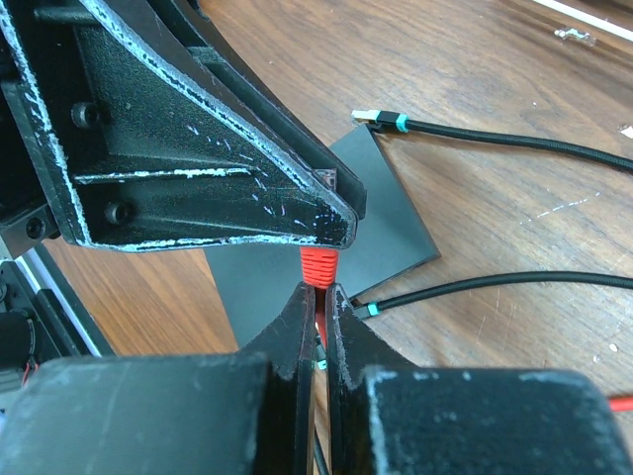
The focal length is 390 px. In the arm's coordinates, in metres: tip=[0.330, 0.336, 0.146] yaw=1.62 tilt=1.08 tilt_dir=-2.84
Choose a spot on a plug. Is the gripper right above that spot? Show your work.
Plug: at (318, 265)
Going straight down, the gripper lands at: (401, 295)
Error right in the image ≈ 0.007 m, after correcting for the viewing angle (in raw pixels, the point is left of the landing spot)
Error up in the image ≈ 0.008 m
Image right, in the arm's axes = (cos(yaw), sin(yaw)) = (cos(1.62), sin(1.62)) = (-0.049, 0.999)
Image up, in the arm's axes = (-sin(yaw), cos(yaw)) = (-0.999, -0.049)
Move = error right * image right + error up * image up = 0.007 * (-0.049, 0.999) + 0.008 * (-0.999, -0.049) = (-0.008, 0.007) m
Target = tip + move = (0.330, 0.336) + (-0.008, 0.007) = (0.322, 0.343) m
Distance to move = sqrt((-0.008)^2 + 0.007^2) = 0.011 m
Lined up (within 0.02 m)? 0.011 < 0.02, so yes
